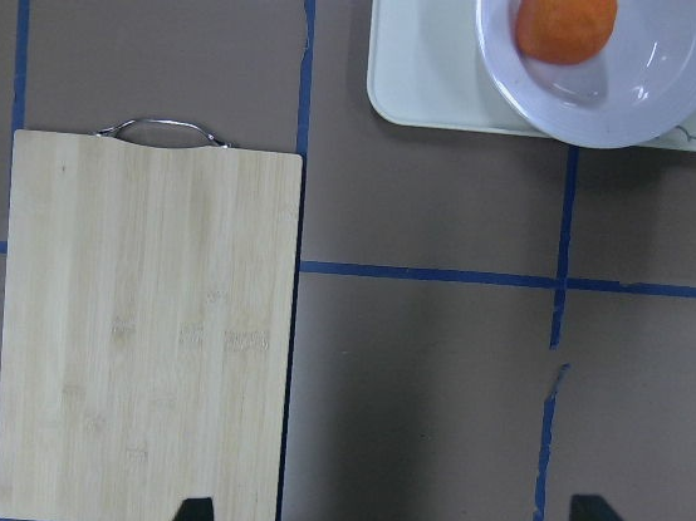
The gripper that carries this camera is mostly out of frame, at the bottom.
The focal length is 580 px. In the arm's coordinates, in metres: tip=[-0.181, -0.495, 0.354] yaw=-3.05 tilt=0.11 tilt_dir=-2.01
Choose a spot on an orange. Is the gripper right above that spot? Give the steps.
Orange: pixel (562, 32)
Going straight down, the gripper lands at: (336, 361)
Offset right in the picture: about 0.178 m
Offset up in the picture: about 0.260 m
Picture right, in the arm's axes = (cos(yaw), sin(yaw)) = (cos(-3.05), sin(-3.05)) = (-0.996, -0.091)
Picture up, in the arm's axes = (-sin(yaw), cos(yaw)) = (0.091, -0.996)
Move = offset right * picture right + offset up * picture up = 0.178 * (-0.996, -0.091) + 0.260 * (0.091, -0.996) = (-0.154, -0.275) m
Goal = tip + move = (-0.181, -0.495) + (-0.154, -0.275) = (-0.335, -0.770) m
Distance to move = sqrt((-0.154)^2 + (-0.275)^2) = 0.315 m
Lined up (within 0.02 m)? 0.315 >= 0.02, so no
